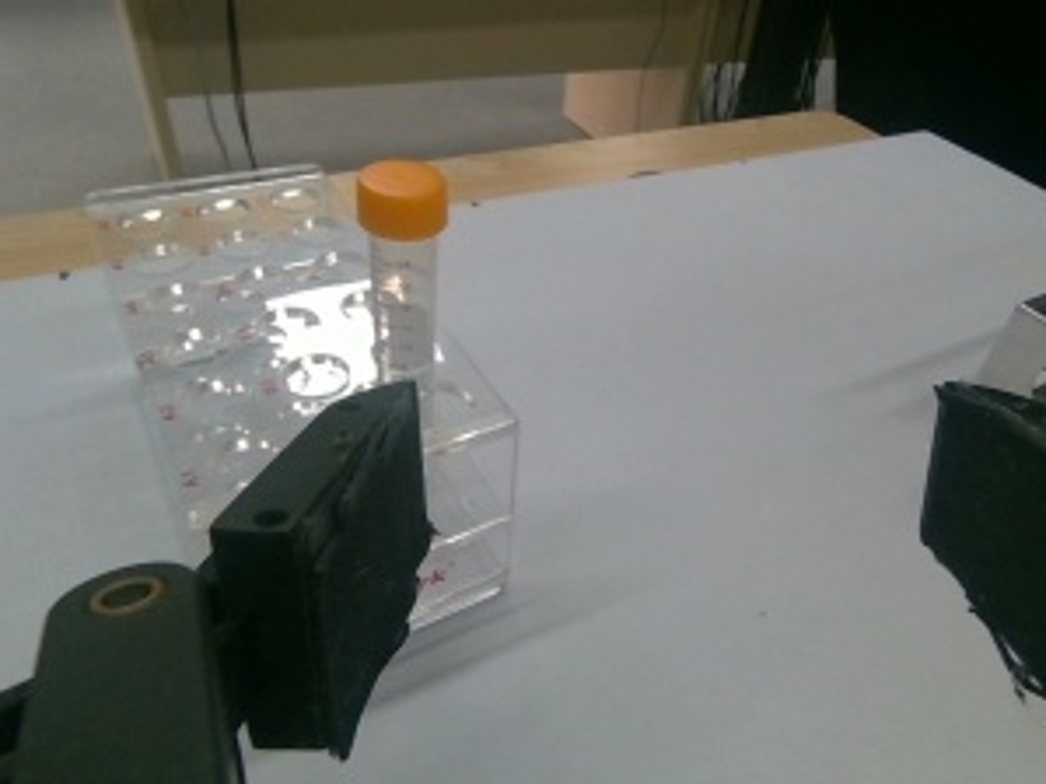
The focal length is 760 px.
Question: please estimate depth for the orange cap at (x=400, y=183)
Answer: Roughly 175 millimeters from the viewpoint.

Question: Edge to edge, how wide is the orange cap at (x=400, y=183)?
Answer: Best guess: 20 millimeters.

